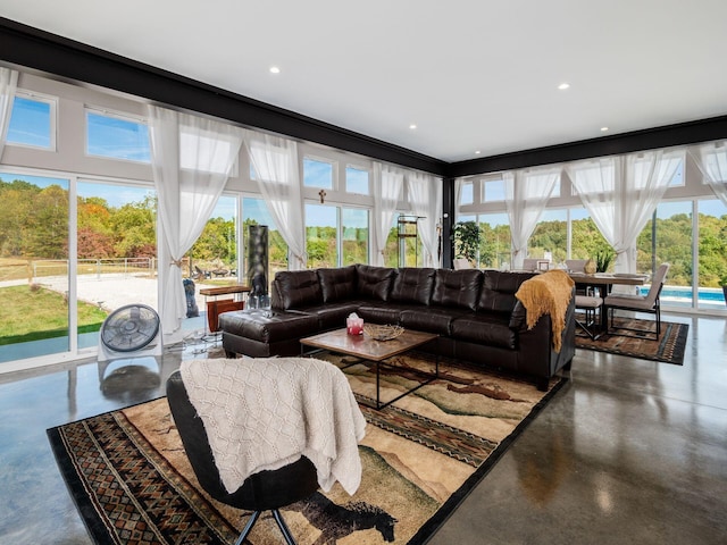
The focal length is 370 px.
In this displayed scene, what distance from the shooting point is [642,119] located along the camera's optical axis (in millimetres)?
5605

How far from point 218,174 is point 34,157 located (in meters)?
1.90

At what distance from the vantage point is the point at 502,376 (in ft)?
11.7

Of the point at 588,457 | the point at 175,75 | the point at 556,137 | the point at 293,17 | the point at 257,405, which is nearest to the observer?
the point at 257,405

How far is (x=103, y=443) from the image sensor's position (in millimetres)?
2363

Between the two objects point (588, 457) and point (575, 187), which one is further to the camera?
point (575, 187)

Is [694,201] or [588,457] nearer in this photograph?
[588,457]

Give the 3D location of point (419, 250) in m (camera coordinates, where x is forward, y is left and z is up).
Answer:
(9.02, -1.37, 0.54)

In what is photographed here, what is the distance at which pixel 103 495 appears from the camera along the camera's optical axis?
187 cm

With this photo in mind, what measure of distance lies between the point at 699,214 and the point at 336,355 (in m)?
6.93

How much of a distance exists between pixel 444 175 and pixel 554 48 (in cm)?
508

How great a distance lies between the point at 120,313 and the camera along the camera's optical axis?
390 cm

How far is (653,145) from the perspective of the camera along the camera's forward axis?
6020 millimetres

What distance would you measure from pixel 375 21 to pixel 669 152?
637 cm

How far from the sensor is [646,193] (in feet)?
22.1

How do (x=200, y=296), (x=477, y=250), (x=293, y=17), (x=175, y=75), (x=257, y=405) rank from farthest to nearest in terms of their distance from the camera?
1. (x=477, y=250)
2. (x=200, y=296)
3. (x=175, y=75)
4. (x=293, y=17)
5. (x=257, y=405)

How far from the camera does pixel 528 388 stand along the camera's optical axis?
3244 mm

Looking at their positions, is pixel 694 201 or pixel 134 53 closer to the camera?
pixel 134 53

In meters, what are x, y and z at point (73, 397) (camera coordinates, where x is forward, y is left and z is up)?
(3.08, 2.41, -1.04)

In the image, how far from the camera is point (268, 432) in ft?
3.82

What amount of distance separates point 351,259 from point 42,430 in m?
5.53

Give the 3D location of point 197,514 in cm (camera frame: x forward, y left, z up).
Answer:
(174, 78, -114)

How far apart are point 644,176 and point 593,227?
1219mm
